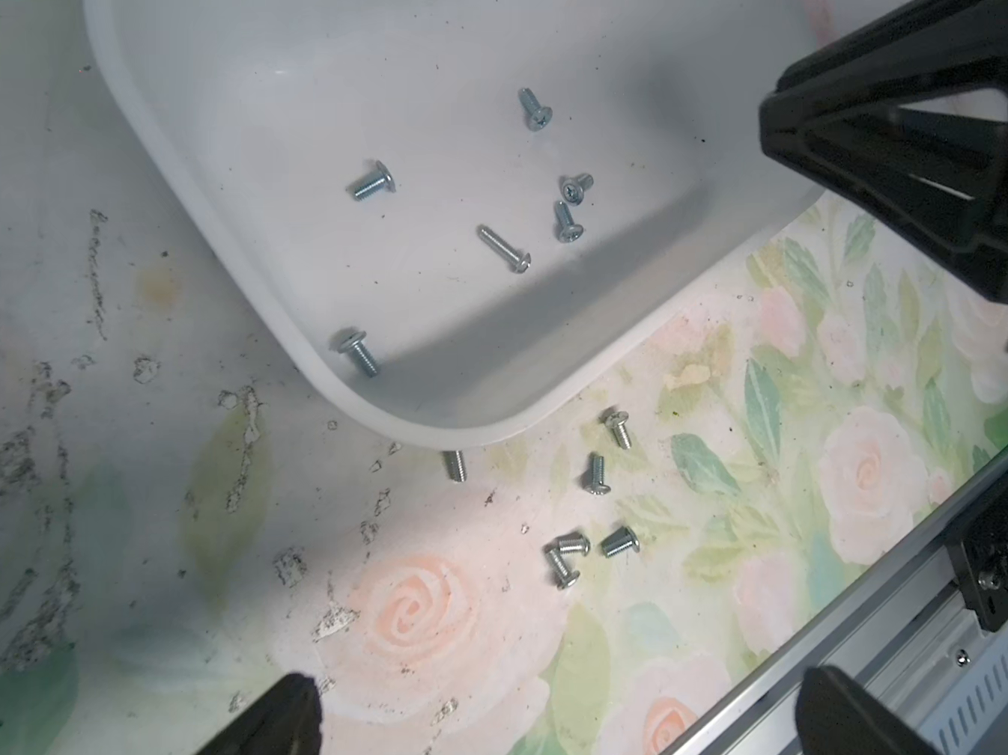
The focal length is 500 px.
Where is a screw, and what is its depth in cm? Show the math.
Pixel: (489, 236)
Endpoints: (478, 234), (528, 267)
Size in pixels = sqrt((528 - 478)^2 + (267 - 234)^2) = 60 px
Physical size ≈ 2.4 cm
Distance = focal length * physical size / size in pixels = 500 * 2.4 / 60 = 20.0 cm
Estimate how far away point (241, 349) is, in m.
0.178
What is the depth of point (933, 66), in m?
0.106
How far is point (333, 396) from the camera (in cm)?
13.1
